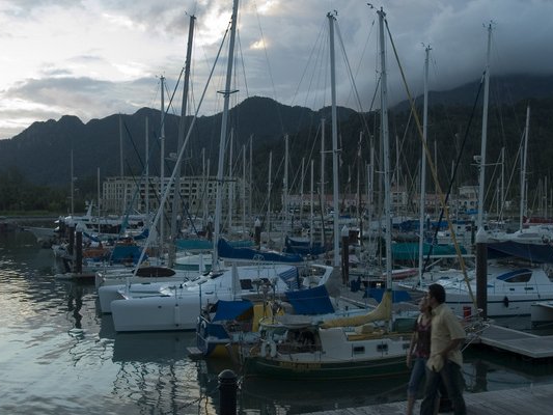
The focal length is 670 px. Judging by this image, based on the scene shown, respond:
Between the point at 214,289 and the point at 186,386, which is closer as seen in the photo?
the point at 186,386

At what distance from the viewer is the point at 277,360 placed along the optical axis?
17206 millimetres

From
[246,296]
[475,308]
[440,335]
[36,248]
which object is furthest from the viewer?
[36,248]

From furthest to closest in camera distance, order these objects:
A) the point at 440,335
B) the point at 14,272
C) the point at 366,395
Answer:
the point at 14,272 > the point at 366,395 > the point at 440,335

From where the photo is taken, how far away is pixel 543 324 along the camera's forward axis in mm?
25623

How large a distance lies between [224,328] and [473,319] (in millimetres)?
7213

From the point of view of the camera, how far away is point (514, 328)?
25.6 m

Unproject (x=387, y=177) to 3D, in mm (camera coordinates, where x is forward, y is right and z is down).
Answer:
(24022, 3980, -1060)

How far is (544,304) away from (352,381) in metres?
11.4

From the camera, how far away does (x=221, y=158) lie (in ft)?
87.8

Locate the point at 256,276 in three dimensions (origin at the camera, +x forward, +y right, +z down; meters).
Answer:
(26.41, -0.78, 2.73)

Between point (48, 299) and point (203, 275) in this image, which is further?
point (48, 299)

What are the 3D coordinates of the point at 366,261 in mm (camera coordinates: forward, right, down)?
(40000, 5391, 3257)

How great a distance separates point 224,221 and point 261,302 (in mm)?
40886

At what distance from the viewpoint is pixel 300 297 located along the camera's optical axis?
2069 cm

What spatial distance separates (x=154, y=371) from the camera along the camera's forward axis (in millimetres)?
19272

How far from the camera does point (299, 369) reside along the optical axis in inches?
678

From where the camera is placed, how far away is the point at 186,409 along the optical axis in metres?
15.7

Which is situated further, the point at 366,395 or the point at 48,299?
the point at 48,299

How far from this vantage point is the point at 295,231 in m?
67.4

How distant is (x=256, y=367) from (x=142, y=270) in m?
14.0

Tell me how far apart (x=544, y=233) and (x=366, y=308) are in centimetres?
4061

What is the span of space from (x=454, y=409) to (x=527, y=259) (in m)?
20.7
